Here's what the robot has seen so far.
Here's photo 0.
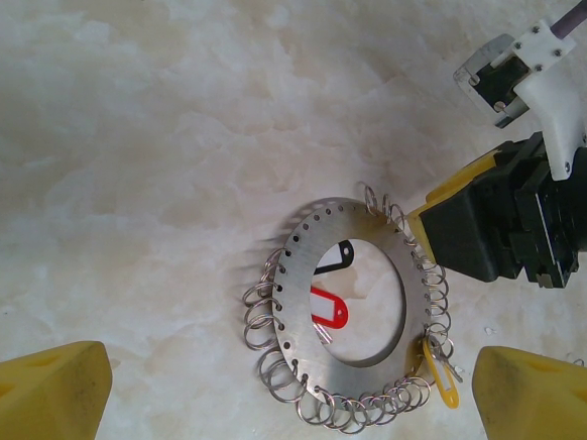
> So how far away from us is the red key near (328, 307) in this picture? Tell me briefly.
Looks like 26.6 cm.
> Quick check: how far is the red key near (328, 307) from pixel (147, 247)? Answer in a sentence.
It's about 12.2 cm.
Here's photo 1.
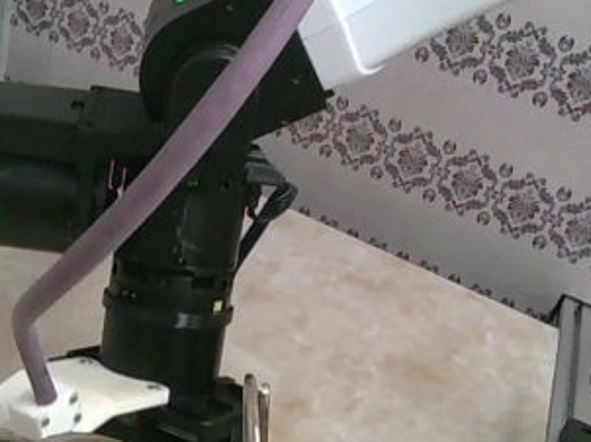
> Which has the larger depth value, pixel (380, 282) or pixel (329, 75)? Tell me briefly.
Farther: pixel (380, 282)
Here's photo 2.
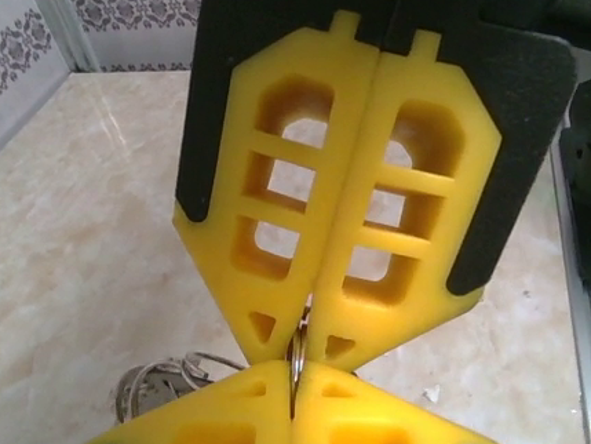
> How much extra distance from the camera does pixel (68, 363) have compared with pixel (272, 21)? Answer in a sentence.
The gap is 40.2 cm.
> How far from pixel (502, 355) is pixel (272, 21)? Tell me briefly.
~40.0 cm
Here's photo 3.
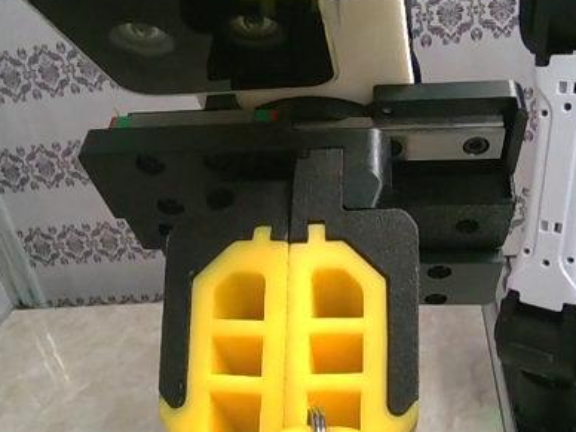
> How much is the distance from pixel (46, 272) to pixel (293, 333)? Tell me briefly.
About 95.9 cm.
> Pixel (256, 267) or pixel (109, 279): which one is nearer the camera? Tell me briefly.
Going with pixel (256, 267).
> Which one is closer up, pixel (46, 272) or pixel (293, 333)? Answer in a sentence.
Pixel (293, 333) is the nearer one.
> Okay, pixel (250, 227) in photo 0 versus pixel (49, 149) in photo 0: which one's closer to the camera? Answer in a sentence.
That's pixel (49, 149) in photo 0.
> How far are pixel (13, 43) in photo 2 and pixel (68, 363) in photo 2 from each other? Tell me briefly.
approx 56.2 cm
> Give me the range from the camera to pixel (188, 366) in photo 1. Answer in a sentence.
Its depth is about 33.3 cm.
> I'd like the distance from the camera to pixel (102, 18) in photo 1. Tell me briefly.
Looks like 87.5 cm.
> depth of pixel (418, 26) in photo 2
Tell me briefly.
Depth: 7.3 cm.
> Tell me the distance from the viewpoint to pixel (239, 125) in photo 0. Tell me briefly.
Approximately 26.2 cm.
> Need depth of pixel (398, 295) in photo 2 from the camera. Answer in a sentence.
Pixel (398, 295) in photo 2 sits about 9.2 cm away.
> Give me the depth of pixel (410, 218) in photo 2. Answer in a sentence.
It's roughly 9.2 cm from the lens.
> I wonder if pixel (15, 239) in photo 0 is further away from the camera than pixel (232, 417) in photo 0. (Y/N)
N
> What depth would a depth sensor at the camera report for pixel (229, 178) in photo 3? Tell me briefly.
About 13.6 cm from the camera.
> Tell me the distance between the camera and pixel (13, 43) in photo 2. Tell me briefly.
Around 80.3 cm.
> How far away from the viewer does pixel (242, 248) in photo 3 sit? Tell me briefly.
Looks like 12.2 cm.
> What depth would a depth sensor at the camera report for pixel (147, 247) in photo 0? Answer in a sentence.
I'd say 21.8 cm.
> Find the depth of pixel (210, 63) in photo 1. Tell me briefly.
27.4 cm or so.
